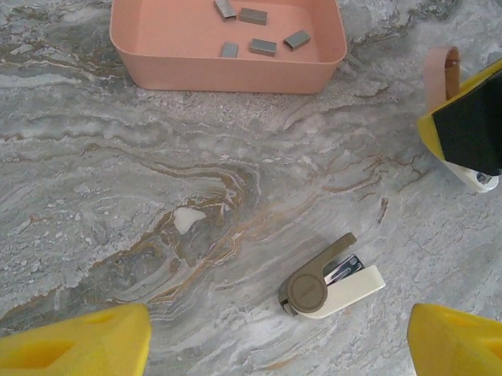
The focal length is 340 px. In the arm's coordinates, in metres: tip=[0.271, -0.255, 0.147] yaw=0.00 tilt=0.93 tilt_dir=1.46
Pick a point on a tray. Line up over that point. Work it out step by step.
Tray: at (227, 73)
Going straight down, the gripper lands at: (248, 347)
Error right in the picture ≈ -0.027 m
Error up in the picture ≈ 0.193 m
Picture right, in the arm's axes = (cos(yaw), sin(yaw)) = (cos(0.00), sin(0.00)) = (1.000, 0.000)
Picture up, in the arm's axes = (-sin(yaw), cos(yaw)) = (0.000, 1.000)
Move = error right × picture right + error up × picture up = -0.027 × (1.000, 0.000) + 0.193 × (0.000, 1.000) = (-0.027, 0.193) m
Goal = tip + move = (0.271, -0.255) + (-0.027, 0.193) = (0.244, -0.062) m
Length of the move = √((-0.027)² + 0.193²) = 0.195 m
Lined up to begin with (within 0.02 m)? 0.195 ≥ 0.02, so no
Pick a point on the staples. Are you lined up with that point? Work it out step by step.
Staples: at (263, 47)
Going straight down, the gripper lands at: (248, 347)
Error right in the picture ≈ 0.002 m
Error up in the picture ≈ 0.252 m
Picture right, in the arm's axes = (cos(yaw), sin(yaw)) = (cos(0.00), sin(0.00)) = (1.000, 0.000)
Picture up, in the arm's axes = (-sin(yaw), cos(yaw)) = (0.000, 1.000)
Move = error right × picture right + error up × picture up = 0.002 × (1.000, 0.000) + 0.252 × (0.000, 1.000) = (0.002, 0.252) m
Goal = tip + move = (0.271, -0.255) + (0.002, 0.252) = (0.273, -0.003) m
Length of the move = √(0.002² + 0.252²) = 0.252 m
Lined up (within 0.02 m)? 0.252 ≥ 0.02, so no
